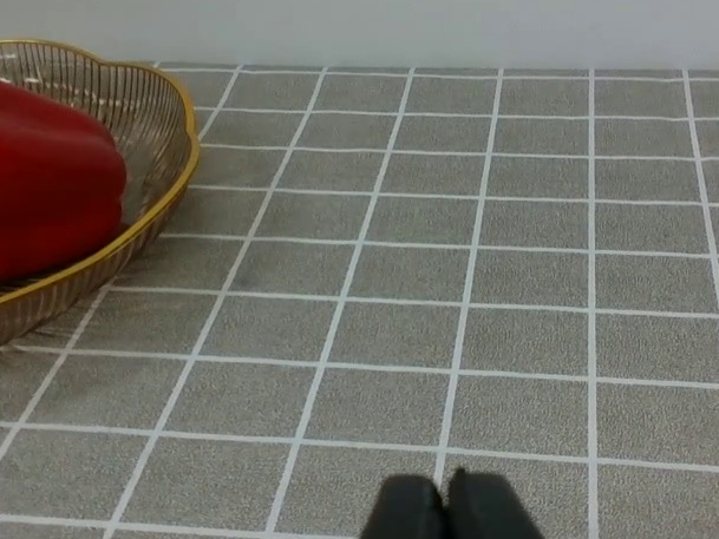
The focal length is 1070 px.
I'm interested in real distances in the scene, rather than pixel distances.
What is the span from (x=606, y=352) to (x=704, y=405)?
40mm

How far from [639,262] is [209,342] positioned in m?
0.169

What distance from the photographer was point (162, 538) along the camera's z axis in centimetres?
31.9

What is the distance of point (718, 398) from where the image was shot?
351 millimetres

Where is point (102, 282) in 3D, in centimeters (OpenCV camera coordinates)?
(-10.0, 0.5, 42.4)

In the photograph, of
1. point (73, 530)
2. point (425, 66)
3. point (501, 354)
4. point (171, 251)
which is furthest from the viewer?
point (425, 66)

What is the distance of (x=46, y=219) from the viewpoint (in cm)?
41.6

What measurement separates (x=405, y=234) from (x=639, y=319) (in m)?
0.107

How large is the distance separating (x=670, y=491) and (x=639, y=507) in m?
0.012

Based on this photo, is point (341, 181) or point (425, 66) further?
point (425, 66)

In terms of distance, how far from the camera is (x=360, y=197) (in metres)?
0.473

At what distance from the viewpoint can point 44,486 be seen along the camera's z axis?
13.40 inches

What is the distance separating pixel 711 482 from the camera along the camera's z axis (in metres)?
0.320

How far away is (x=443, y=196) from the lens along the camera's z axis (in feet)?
1.541

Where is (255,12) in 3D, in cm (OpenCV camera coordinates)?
(-5.5, -13.8, 57.7)

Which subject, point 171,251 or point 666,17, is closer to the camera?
point 171,251

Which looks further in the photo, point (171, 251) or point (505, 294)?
point (171, 251)

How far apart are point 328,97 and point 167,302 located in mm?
183

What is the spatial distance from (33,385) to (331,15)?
0.277m

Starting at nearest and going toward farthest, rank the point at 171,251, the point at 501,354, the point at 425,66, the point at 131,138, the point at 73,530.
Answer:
1. the point at 73,530
2. the point at 501,354
3. the point at 171,251
4. the point at 131,138
5. the point at 425,66

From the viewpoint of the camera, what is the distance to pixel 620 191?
0.461 meters

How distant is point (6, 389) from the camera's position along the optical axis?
381 mm

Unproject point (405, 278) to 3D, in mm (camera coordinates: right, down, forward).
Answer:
(18, 4, 420)
